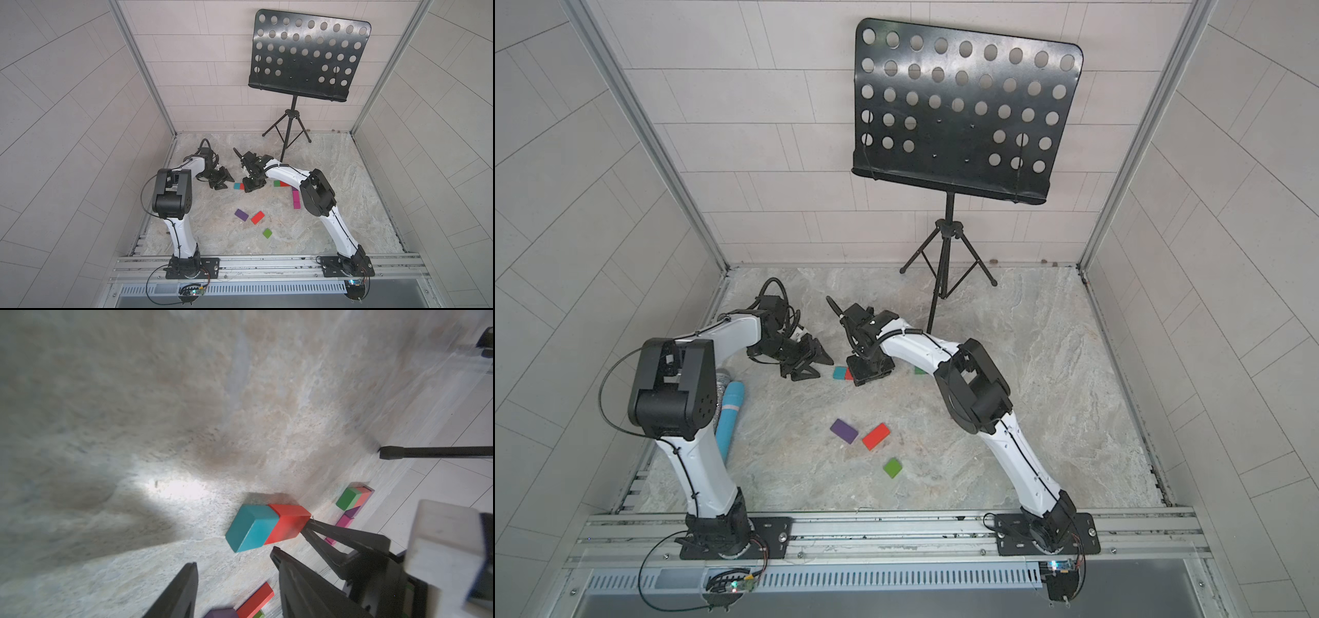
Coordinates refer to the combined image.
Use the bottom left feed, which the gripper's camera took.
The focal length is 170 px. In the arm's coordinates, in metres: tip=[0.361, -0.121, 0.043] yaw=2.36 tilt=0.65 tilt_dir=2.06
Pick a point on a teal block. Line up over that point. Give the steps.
Teal block: at (251, 527)
Going straight down, the gripper lands at: (213, 529)
Offset right in the image ≈ 0.021 m
Offset up in the image ≈ 0.002 m
Image right, in the arm's axes = (cos(yaw), sin(yaw)) = (cos(2.36), sin(2.36)) = (-0.710, 0.704)
Image up, in the arm's axes = (-sin(yaw), cos(yaw)) = (-0.704, -0.710)
Move = offset right × image right + offset up × image up = 0.021 × (-0.710, 0.704) + 0.002 × (-0.704, -0.710) = (-0.016, 0.013) m
New position = tip + move = (0.361, -0.121) + (-0.016, 0.013) = (0.345, -0.108) m
Distance to move = √((-0.016)² + 0.013²) = 0.021 m
Lined up before moving (within 0.02 m)? 0.021 ≥ 0.02, so no
